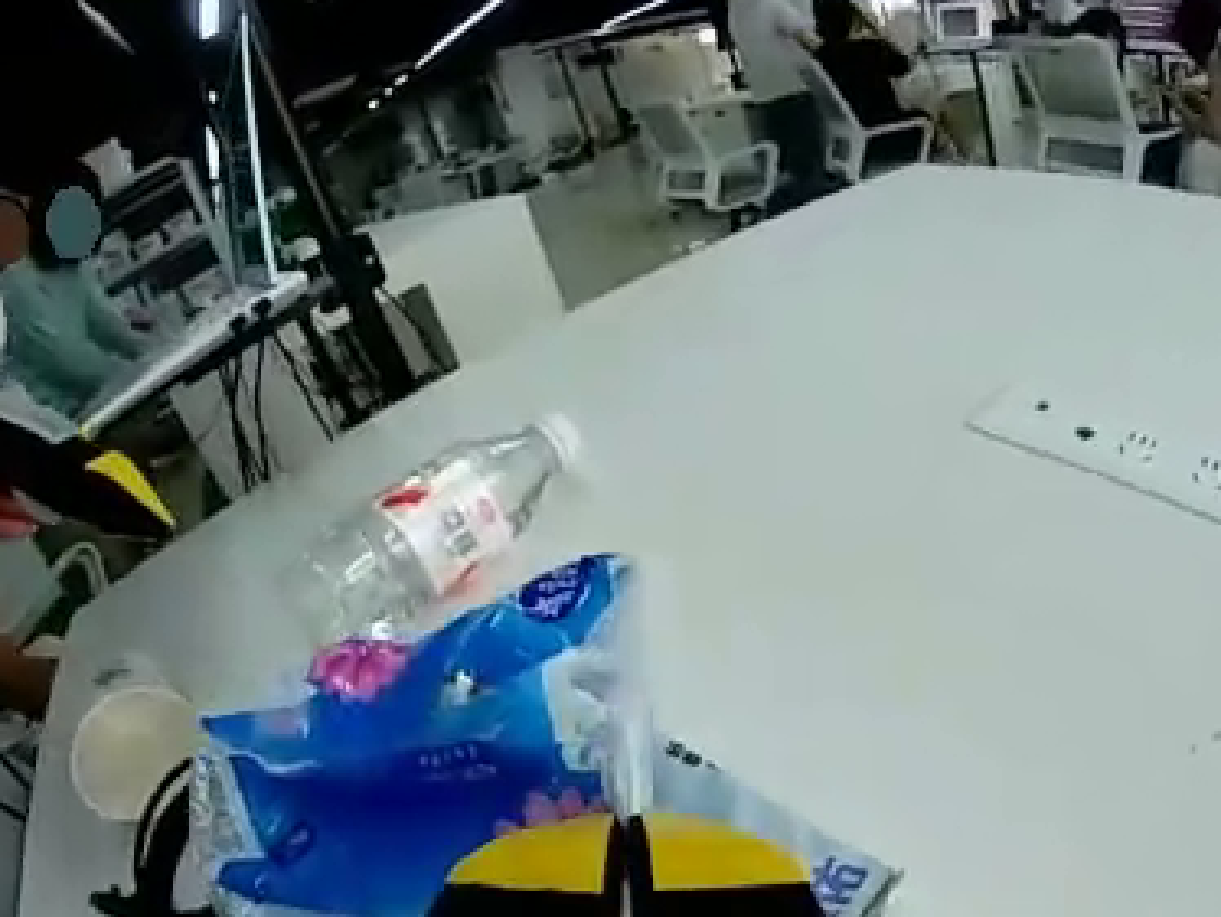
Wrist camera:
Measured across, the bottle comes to 5.6 cm.
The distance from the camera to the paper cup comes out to 24.7 cm.
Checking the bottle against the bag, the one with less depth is the bag.
